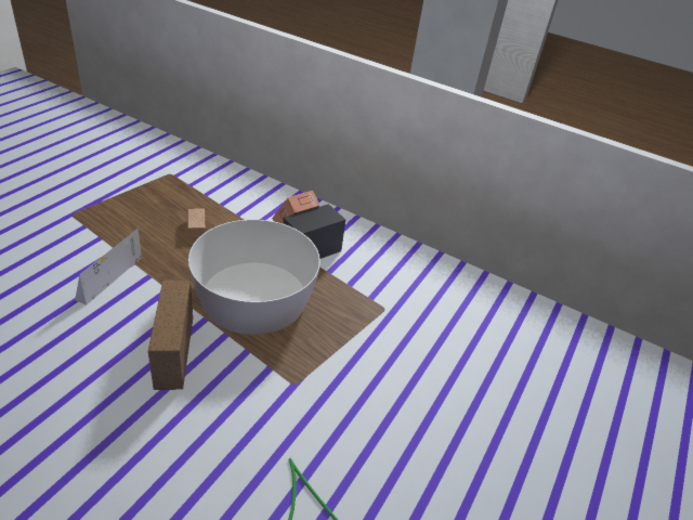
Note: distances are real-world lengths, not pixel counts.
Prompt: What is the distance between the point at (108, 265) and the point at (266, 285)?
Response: 0.251m

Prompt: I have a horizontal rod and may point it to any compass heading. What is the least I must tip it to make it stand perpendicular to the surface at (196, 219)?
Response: 90 degrees

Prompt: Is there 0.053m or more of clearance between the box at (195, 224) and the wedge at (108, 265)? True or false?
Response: True

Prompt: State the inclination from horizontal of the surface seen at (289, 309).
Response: 79 degrees

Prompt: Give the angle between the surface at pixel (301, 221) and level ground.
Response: 0 degrees

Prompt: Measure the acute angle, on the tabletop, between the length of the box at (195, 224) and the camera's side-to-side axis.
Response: 79 degrees

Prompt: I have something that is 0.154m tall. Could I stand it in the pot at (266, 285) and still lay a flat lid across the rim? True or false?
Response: False

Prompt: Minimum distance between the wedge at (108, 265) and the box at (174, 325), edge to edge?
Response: 0.122m

